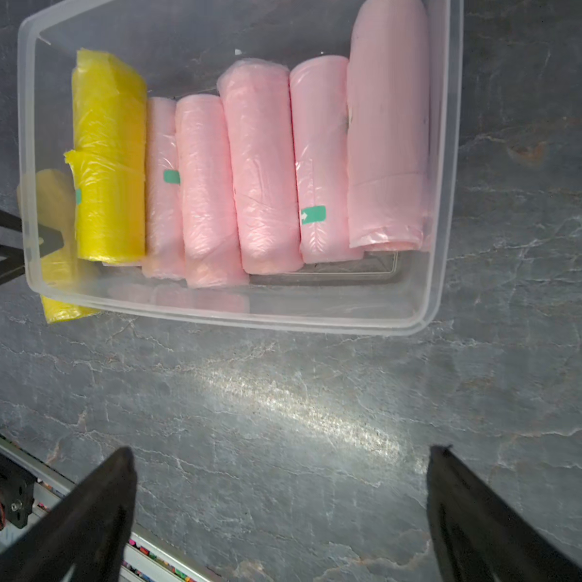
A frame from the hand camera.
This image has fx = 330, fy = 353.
How far ahead of your fingertips is the green label at column 315, row 213, counting only the way the gripper faces?
Answer: 0.155 metres
How close are the fingertips to the yellow roll at column 105, row 160, distance-wise?
Answer: 0.223 metres
Suppose you drive the end effector forward by 0.3 metres. Would you still come up short of the pink cylindrical plastic trash-bag roll at column 319, row 77? True or false?
Answer: false
Align with the pink cylindrical plastic trash-bag roll at column 319, row 77: left or right?
Answer: right
Where does the green label at column 315, row 213 sit, left or right, with respect to the gripper?
Answer: right
